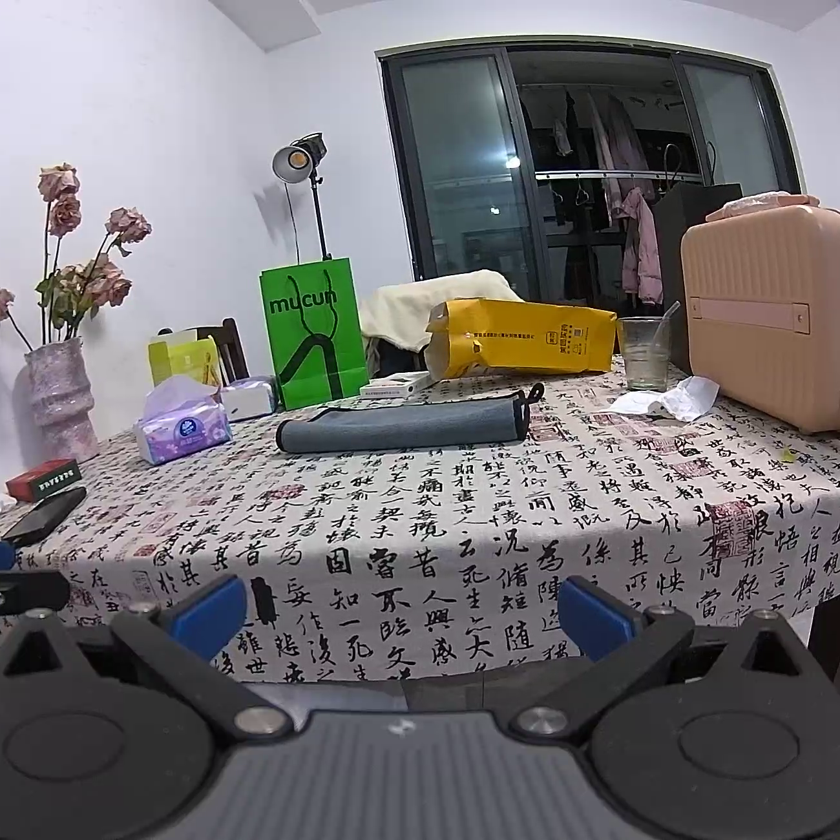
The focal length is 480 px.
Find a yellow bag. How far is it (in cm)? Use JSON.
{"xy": [475, 333], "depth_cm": 72.1}
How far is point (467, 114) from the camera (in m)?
1.975
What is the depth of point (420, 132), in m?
2.044
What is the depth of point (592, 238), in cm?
302.1
